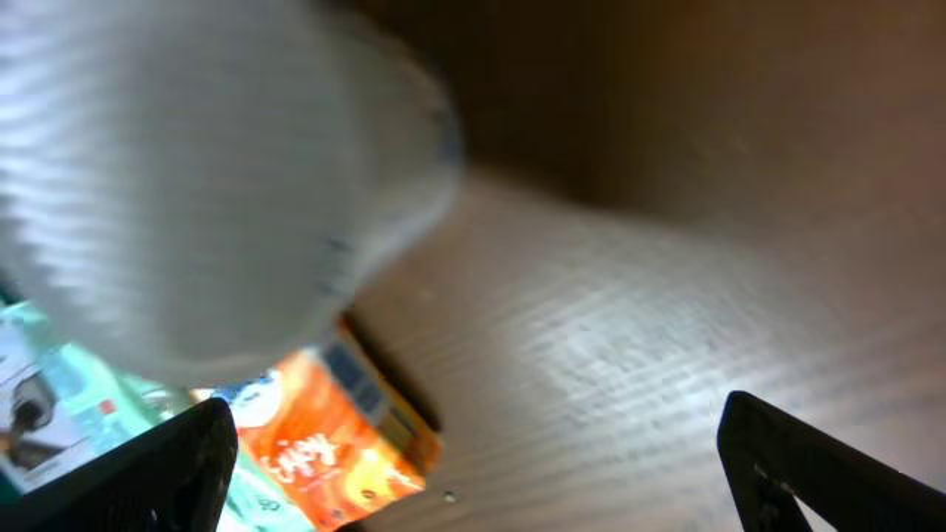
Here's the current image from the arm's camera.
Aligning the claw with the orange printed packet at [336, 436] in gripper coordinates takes 4.2 cm to the left and 4.3 cm down.
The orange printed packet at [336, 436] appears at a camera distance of 15.3 cm.
